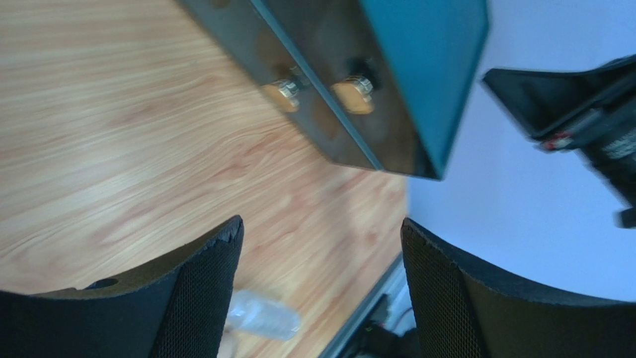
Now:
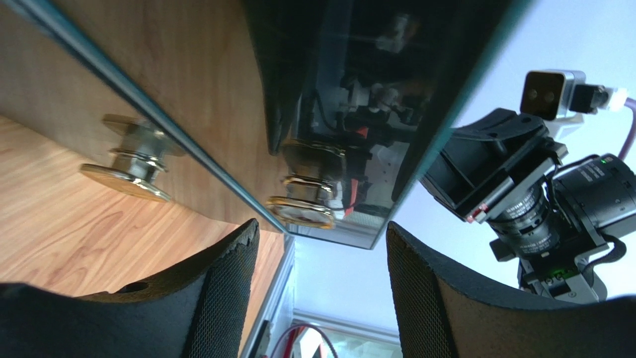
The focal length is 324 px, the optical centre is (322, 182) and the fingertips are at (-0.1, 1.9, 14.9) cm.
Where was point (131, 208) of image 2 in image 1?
[285, 134]
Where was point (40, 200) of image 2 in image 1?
[237, 113]
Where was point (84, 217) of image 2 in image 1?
[258, 129]
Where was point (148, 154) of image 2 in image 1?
[291, 82]
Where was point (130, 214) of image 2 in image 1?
[284, 137]
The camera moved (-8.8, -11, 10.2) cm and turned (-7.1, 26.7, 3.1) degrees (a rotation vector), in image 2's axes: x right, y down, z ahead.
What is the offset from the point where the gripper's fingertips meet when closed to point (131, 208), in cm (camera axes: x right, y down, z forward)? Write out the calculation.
In image 1: (285, 134)
Lens distortion: small
Without the rotation = (285, 134) rotated by (7.1, -26.7, -3.1) degrees = (101, 85)
Disparity in y = 85 - 208 = -123 px
Pixels from centre = 85 - 182 = -97 px
Depth = (focal length * move down - pixels from centre * move ahead) / disparity = (324 * (-11) - (-97) * 10.2) / (-123) = (-3564 - (-989.4)) / (-123) = -2574.6 / (-123) = 20.9 cm
Right of the camera ~ -12.5 cm
Down from the camera ~ 1.7 cm
Offset = (right, down, depth) - fingertips = (-12.5, 1.7, 20.9) - (-0.1, 1.9, 14.9) = (-12.4, -0.2, 6.0) cm
Between the fingers? no
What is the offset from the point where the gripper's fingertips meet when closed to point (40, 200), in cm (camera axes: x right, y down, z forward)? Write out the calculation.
In image 1: (237, 113)
Lens distortion: small
Without the rotation = (237, 113) rotated by (7.1, -26.7, -3.1) degrees = (20, 52)
Disparity in y = 52 - 200 = -148 px
Pixels from centre = 52 - 182 = -130 px
Depth = (focal length * move down - pixels from centre * move ahead) / disparity = (324 * (-11) - (-130) * 10.2) / (-148) = (-3564 - (-1326)) / (-148) = -2238 / (-148) = 15.1 cm
Right of the camera ~ -13.3 cm
Down from the camera ~ 0.9 cm
Offset = (right, down, depth) - fingertips = (-13.3, 0.9, 15.1) - (-0.1, 1.9, 14.9) = (-13.2, -1.0, 0.2) cm
Between the fingers? no
